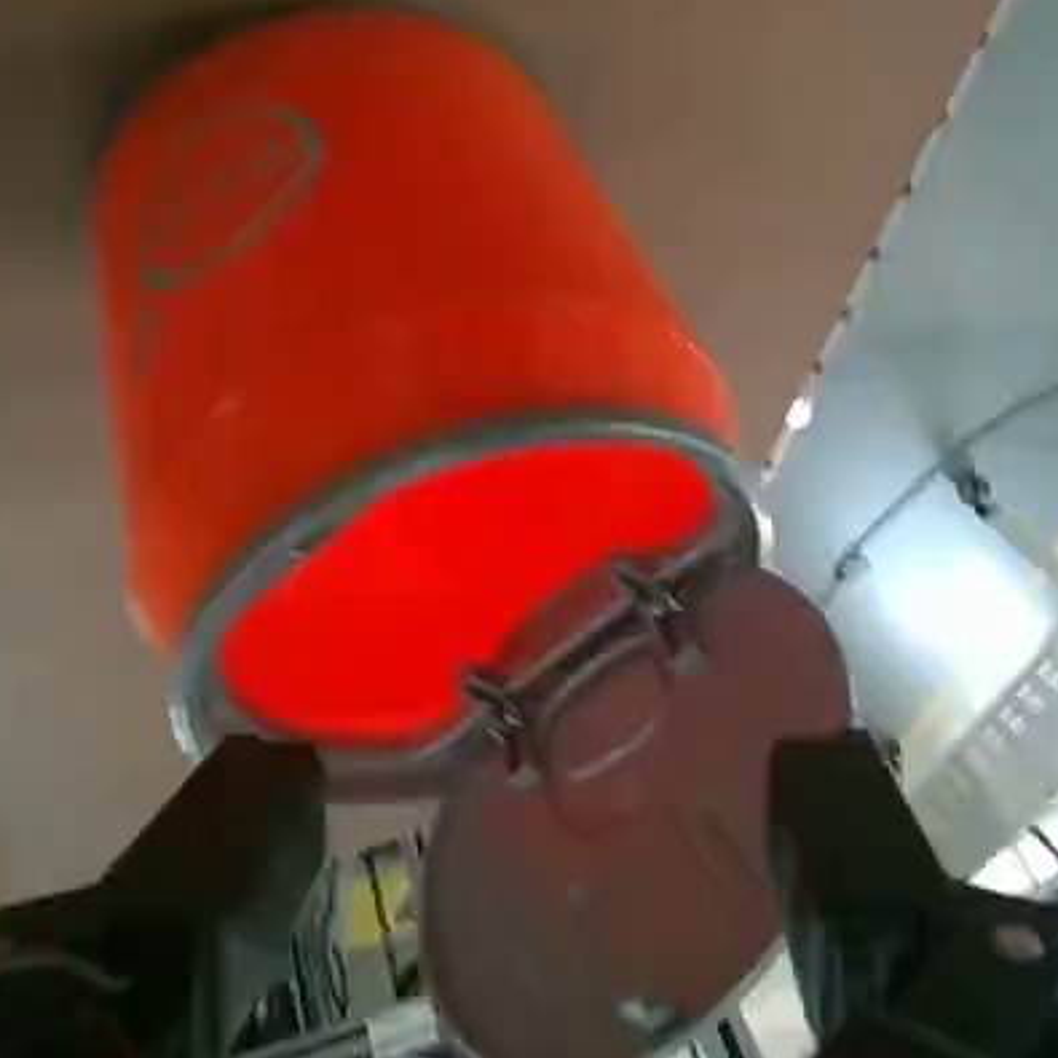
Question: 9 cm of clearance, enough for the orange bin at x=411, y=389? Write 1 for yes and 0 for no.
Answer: 0

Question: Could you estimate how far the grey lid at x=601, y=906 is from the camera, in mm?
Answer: 261 mm

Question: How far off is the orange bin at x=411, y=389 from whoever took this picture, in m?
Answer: 0.227 m

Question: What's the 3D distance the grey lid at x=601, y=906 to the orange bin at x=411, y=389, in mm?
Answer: 140 mm

